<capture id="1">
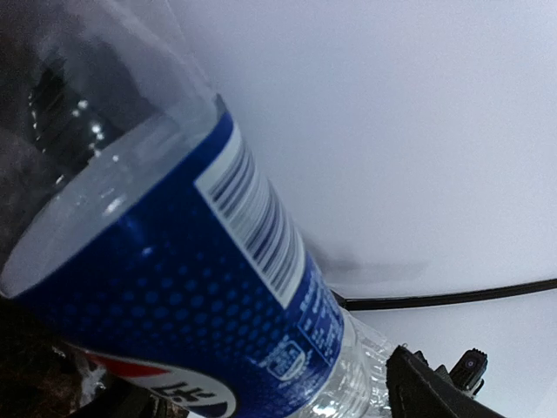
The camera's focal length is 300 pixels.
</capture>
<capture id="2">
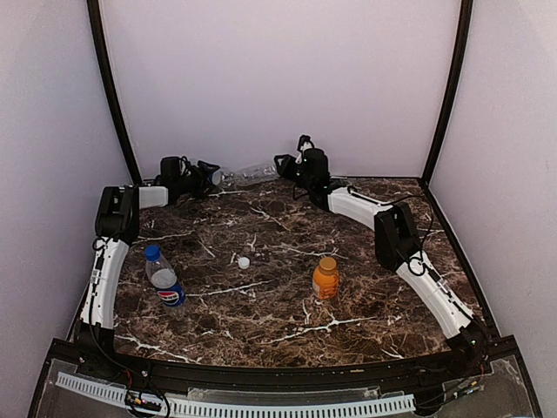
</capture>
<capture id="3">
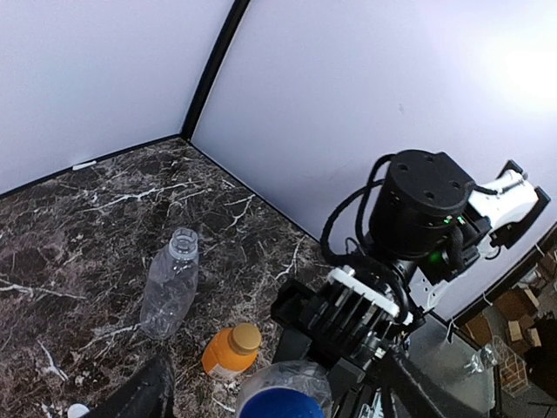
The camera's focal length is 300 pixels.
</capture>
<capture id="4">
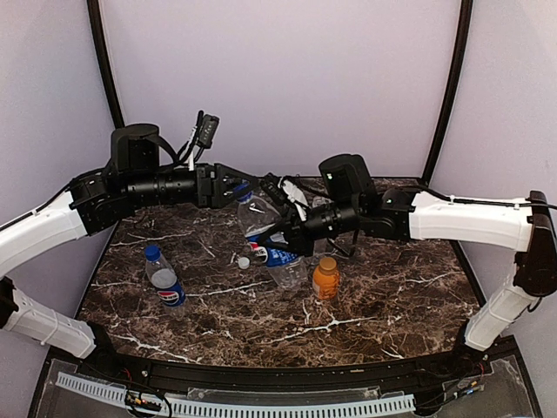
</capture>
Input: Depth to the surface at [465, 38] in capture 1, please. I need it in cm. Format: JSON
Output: {"estimate_cm": 20.3}
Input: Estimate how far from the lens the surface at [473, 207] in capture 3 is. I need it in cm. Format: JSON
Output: {"estimate_cm": 26.2}
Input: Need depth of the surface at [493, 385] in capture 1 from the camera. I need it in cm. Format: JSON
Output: {"estimate_cm": 61.2}
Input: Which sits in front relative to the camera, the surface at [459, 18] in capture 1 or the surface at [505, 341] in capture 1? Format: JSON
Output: {"estimate": "surface at [459, 18] in capture 1"}
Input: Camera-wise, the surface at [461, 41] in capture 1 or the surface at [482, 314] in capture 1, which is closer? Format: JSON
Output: {"estimate": "surface at [461, 41] in capture 1"}
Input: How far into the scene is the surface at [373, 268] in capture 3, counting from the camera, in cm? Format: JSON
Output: {"estimate_cm": 14.3}
